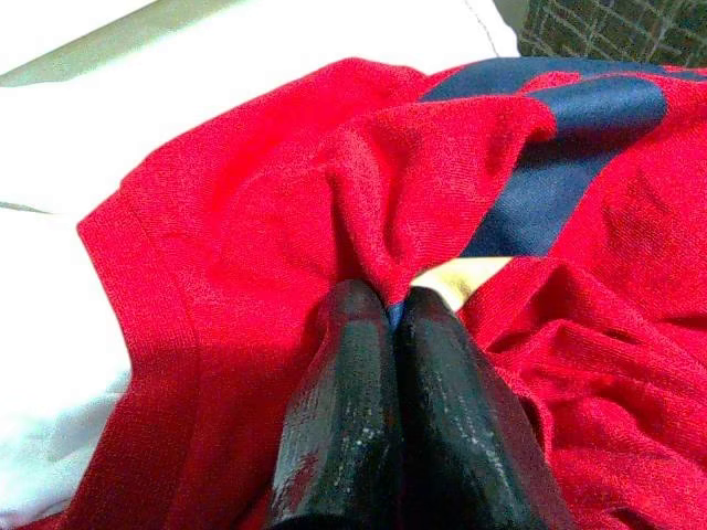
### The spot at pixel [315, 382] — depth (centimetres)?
Approximately 6.4 centimetres.

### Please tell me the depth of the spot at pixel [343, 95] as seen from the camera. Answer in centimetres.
Estimated at 13.3 centimetres.

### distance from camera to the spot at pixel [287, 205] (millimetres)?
It's 104 millimetres away.

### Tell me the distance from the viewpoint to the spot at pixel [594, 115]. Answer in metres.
It's about 0.092 metres away.

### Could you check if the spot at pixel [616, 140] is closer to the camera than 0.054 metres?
no

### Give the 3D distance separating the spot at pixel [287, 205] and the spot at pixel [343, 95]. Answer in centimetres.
Looks like 4.9 centimetres.

